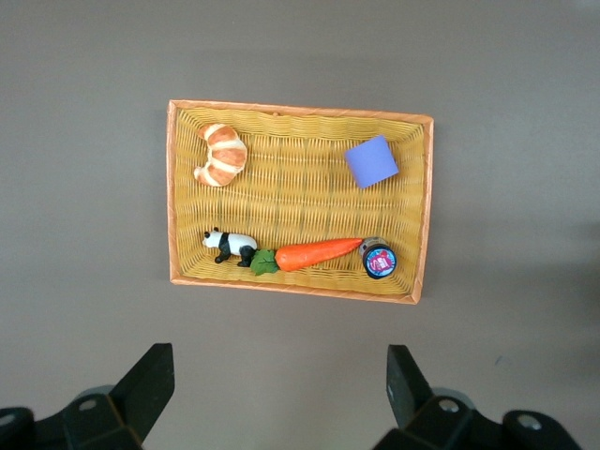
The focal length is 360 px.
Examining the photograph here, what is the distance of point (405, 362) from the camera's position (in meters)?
0.133

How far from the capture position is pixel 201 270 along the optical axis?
0.598 m

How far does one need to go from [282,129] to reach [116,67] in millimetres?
301

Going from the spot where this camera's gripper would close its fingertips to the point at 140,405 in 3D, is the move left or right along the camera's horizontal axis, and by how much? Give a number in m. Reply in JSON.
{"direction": "left", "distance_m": 0.044}

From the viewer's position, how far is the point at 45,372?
677 millimetres

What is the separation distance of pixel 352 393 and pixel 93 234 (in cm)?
54.3

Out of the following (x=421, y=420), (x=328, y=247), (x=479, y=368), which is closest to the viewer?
(x=421, y=420)

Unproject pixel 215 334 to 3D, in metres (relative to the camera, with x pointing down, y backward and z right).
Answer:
(0.189, -0.650, -0.158)

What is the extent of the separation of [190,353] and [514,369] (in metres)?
0.575

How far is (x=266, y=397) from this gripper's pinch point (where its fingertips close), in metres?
0.557

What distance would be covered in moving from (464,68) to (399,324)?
435mm

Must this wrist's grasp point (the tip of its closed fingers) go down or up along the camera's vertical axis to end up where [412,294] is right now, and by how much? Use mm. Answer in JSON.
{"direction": "down", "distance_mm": 38}

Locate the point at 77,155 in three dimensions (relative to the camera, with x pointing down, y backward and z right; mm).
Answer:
(-128, -622, -390)

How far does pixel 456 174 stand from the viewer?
0.595m

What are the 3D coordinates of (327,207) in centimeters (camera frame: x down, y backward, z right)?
(-3.6, -60.9, 4.1)

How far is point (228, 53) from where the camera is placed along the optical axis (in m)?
0.590

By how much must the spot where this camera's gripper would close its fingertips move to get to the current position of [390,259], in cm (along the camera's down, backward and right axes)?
(-1.8, -36.4, 13.7)

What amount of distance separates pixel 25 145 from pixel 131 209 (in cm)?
21.3

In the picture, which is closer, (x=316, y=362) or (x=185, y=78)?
(x=185, y=78)

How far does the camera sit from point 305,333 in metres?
0.642

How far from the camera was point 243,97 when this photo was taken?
597mm

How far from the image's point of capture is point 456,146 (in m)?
0.589

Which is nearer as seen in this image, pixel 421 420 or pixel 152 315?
pixel 421 420

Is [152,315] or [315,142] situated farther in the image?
[152,315]

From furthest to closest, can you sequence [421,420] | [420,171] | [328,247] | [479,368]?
[479,368] > [328,247] > [420,171] > [421,420]

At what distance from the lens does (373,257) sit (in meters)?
0.528

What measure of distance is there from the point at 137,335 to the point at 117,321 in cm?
4.4
